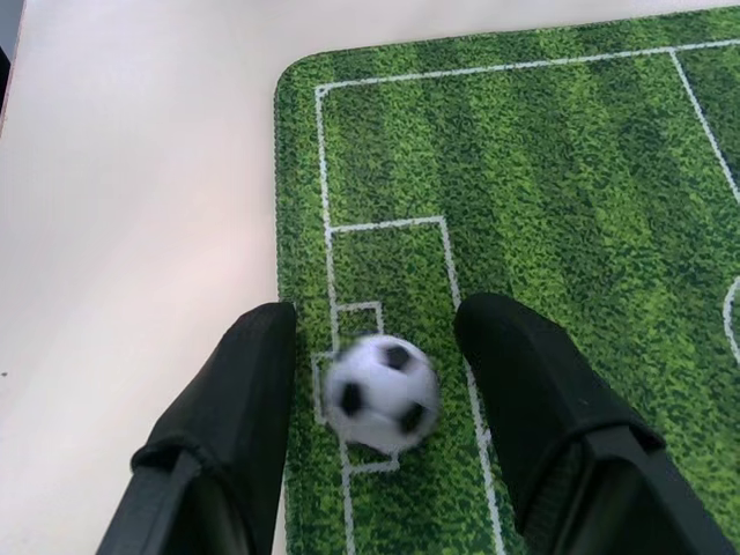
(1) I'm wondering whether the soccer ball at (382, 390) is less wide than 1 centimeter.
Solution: no
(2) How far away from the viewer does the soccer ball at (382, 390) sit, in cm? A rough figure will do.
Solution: about 9 centimeters
